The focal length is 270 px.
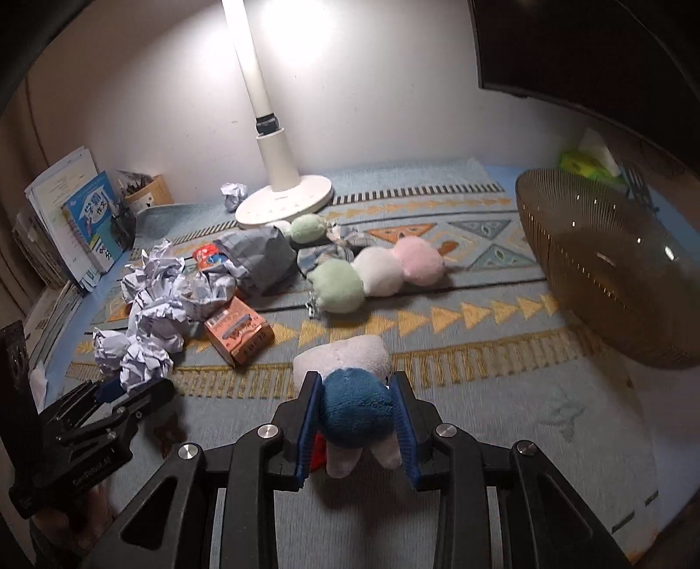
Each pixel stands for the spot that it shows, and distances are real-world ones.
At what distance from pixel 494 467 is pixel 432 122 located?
1.540 ft

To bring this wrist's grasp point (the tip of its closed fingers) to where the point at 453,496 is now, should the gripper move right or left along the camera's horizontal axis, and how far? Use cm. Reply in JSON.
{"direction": "right", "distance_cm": 2.3}

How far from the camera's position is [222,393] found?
0.188 metres

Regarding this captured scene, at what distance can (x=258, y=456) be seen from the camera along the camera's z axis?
6.4cm

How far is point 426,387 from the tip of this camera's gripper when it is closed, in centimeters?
6.3

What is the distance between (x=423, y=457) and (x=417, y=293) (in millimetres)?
167

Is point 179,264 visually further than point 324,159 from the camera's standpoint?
No

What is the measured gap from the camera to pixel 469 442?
69 millimetres

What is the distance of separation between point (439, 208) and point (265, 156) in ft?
0.855

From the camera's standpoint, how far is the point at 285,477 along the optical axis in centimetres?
6.3

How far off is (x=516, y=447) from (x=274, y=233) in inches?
8.95

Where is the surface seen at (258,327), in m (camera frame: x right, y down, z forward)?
(-0.074, 0.013, 0.203)

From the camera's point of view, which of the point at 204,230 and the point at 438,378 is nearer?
the point at 438,378

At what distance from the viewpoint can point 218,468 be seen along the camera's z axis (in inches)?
2.49

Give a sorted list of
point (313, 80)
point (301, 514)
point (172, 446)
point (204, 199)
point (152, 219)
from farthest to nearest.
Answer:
point (204, 199) → point (152, 219) → point (313, 80) → point (172, 446) → point (301, 514)

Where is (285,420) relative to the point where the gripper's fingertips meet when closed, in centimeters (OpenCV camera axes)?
(-2.4, 0.1, -4.5)

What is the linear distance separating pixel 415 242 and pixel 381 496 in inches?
7.66

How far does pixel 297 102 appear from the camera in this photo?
332 millimetres

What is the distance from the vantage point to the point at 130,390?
14.3cm

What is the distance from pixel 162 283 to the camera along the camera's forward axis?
0.249m

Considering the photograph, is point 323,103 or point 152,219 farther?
point 152,219

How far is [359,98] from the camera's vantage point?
0.330 metres

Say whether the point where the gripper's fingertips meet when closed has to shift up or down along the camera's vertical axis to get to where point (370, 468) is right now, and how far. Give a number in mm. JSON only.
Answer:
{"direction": "down", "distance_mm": 57}

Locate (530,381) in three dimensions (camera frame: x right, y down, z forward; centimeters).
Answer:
(12.3, 4.9, 15.3)

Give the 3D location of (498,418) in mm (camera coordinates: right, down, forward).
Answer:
(93, 68, 144)

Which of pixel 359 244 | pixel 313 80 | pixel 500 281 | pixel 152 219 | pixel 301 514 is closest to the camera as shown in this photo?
pixel 301 514

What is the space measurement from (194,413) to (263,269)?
0.452ft
